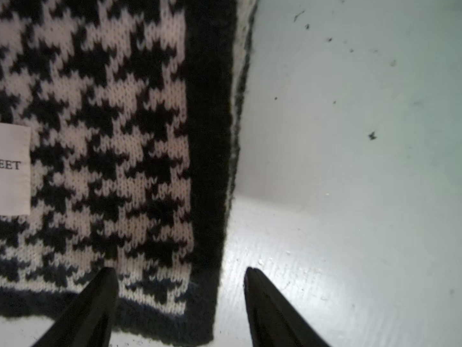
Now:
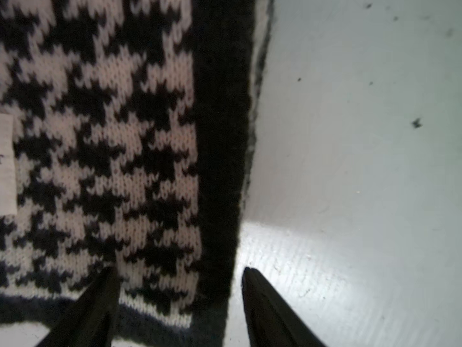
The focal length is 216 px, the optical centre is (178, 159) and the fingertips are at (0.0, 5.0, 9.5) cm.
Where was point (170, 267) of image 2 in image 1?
[167, 259]
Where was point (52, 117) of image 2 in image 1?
[67, 129]
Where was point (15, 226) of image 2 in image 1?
[28, 225]
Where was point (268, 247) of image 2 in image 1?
[252, 245]
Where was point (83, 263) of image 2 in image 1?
[87, 259]
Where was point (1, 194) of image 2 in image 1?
[16, 196]
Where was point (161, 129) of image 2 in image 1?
[159, 140]
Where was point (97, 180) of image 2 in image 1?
[104, 183]
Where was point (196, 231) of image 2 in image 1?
[189, 226]
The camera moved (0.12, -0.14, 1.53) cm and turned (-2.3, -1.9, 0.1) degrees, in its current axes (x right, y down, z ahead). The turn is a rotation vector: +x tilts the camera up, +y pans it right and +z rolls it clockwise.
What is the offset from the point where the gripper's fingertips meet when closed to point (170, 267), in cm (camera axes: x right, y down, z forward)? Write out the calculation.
In image 1: (167, 259)
Lens distortion: small
Without the rotation = (167, 259) rotated by (2.3, 1.9, -0.1) degrees = (174, 249)
Disparity in y = 249 - 267 = -18 px
Pixels from centre = 249 - 159 = 90 px
Depth = (focal length * move down - pixels from centre * move ahead) / disparity = (216 * (-0.14) - 90 * 1.53) / (-18) = (-30.24 - 137.7) / (-18) = -167.94 / (-18) = 9.3 cm
Right of the camera ~ -0.3 cm
Down from the camera ~ 4.4 cm
Offset = (right, down, depth) - fingertips = (-0.3, 4.4, 9.3) - (0.0, 5.0, 9.5) = (-0.3, -0.6, -0.2) cm
Between the fingers? yes
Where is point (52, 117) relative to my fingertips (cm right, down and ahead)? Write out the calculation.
In image 1: (67, 129)
Lens distortion: small
Without the rotation = (67, 129) rotated by (2.3, 1.9, -0.1) degrees = (75, 121)
Disparity in x = 75 - 52 = 23 px
Pixels from centre = 75 - 178 = -103 px
Depth = (focal length * move right - pixels from centre * move ahead) / disparity = (216 * 0.12 - (-103) * 1.53) / 23 = (25.92 - (-157.59)) / 23 = 183.51 / 23 = 8.0 cm
Right of the camera ~ -4.7 cm
Down from the camera ~ -1.4 cm
Offset = (right, down, depth) - fingertips = (-4.7, -1.4, 8.0) - (0.0, 5.0, 9.5) = (-4.7, -6.4, -1.5) cm
Between the fingers? no
